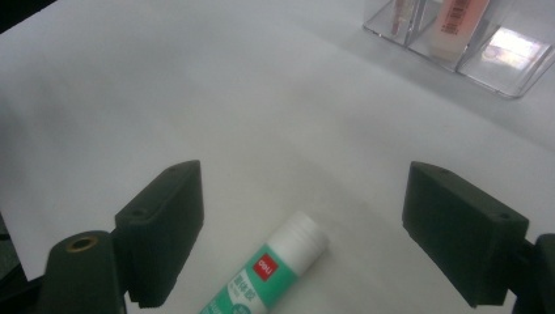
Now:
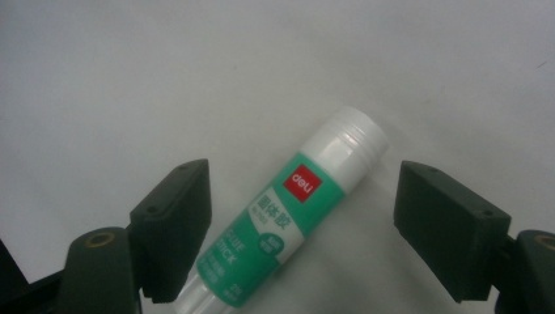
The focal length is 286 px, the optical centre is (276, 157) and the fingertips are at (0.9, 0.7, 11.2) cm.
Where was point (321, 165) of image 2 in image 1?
[279, 254]
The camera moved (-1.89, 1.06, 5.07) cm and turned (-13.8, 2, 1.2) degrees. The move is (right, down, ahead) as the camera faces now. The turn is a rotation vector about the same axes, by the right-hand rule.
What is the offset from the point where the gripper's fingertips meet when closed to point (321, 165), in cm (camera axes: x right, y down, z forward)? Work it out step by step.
In image 1: (279, 254)
Lens distortion: small
Without the rotation = (279, 254) rotated by (13.8, -2, -1.2) degrees = (270, 182)
Shift in x = 270 − 321 = -51 px
Pixels from centre = 270 − 276 = -6 px
Depth = (focal length × move right − pixels from centre × move ahead) / shift = (286 × (-1.89) − (-6) × 5.07) / (-51) = (-540.54 − (-30.42)) / (-51) = -510.12 / (-51) = 10.0 cm
Right of the camera = (x − centre x) × depth / focal length = (321 − 276) × 10.0 / 286 = 1.6 cm
Down from the camera = (y − centre y) × depth / focal length = (165 − 157) × 10.0 / 286 = 0.3 cm
From the fingertips = (right, down, depth) − fingertips = (1.6, 0.3, 10.0) − (0.9, 0.7, 11.2) = (0.7, -0.4, -1.2) cm
Between the fingers? yes
